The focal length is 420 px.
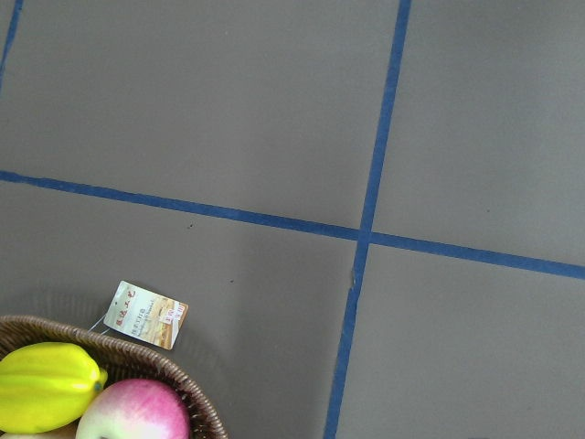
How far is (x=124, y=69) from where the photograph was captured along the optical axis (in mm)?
419

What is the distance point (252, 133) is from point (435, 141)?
0.162m

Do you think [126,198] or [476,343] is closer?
[476,343]

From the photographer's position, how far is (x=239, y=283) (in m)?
0.381

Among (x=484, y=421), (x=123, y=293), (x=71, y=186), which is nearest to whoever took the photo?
(x=484, y=421)

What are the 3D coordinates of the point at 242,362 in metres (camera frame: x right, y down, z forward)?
(-0.045, 0.128, 0.374)

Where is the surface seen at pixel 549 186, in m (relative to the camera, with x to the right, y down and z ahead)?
(0.208, -0.026, 0.343)

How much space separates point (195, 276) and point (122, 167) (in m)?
0.129

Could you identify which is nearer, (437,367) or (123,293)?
(437,367)

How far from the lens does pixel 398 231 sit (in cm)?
36.0

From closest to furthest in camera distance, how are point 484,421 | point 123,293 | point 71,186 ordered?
point 484,421
point 123,293
point 71,186

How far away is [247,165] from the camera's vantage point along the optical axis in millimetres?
389

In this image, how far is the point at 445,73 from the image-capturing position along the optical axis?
0.364 meters

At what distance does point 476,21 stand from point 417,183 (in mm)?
149

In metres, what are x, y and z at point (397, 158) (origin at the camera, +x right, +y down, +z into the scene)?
(0.090, -0.051, 0.366)

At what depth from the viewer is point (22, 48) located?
44.3 centimetres

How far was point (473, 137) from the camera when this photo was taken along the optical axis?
356mm

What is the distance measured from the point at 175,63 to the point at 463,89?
26.7 cm

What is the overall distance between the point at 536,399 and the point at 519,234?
0.427ft

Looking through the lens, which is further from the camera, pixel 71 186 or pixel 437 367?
pixel 71 186

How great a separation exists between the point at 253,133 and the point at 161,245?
0.135 metres

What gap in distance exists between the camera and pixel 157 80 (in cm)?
41.2

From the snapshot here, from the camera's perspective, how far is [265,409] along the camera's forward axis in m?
0.368
